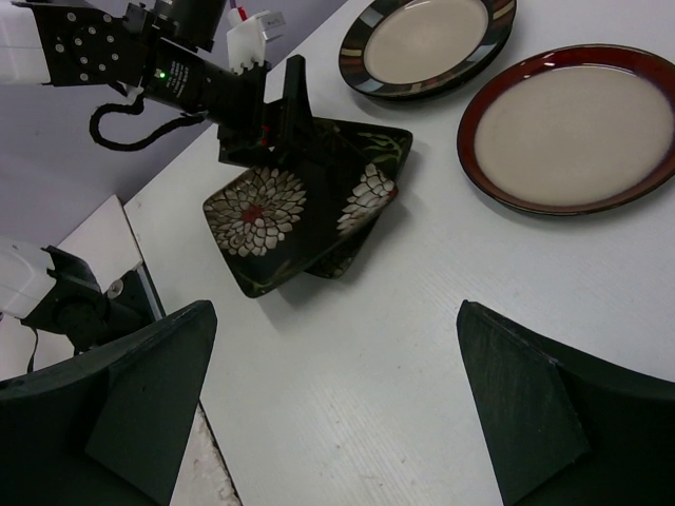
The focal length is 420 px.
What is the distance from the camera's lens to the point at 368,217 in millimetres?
415

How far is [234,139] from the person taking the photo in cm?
44.3

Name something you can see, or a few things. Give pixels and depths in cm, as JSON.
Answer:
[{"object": "floral plates", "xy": [285, 207], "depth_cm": 47.2}, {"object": "table", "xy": [338, 369], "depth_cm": 39.9}]

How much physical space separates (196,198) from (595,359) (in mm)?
590

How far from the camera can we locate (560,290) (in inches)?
13.61

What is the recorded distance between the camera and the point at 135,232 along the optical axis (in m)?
0.640

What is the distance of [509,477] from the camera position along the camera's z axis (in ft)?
0.337

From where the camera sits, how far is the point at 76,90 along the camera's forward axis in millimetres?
584

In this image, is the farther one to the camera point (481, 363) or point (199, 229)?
point (199, 229)

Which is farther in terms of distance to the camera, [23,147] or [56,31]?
[23,147]

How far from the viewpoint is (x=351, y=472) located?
35.1 cm

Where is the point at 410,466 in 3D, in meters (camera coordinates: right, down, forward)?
(0.062, 0.175, 0.335)

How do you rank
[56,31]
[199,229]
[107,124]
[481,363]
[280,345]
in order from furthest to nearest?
1. [107,124]
2. [199,229]
3. [280,345]
4. [56,31]
5. [481,363]

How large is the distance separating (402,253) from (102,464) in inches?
14.38

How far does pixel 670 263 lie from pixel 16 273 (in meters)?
0.564

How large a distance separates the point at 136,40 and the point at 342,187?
0.229 m

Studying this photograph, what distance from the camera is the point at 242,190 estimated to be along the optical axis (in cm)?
51.4

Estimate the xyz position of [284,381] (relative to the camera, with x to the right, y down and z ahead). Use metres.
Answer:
(-0.050, 0.130, 0.417)
